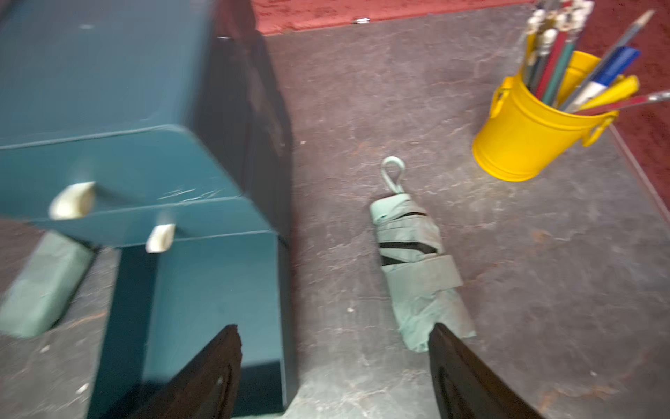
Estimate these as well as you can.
* **end effector lateral offset to the bottom drawer seen at column 215, row 282:** left 6.1 inches
* **the bottom drawer seen at column 215, row 282 forward offset from the fingertips along the tool axis:** 6.7 inches
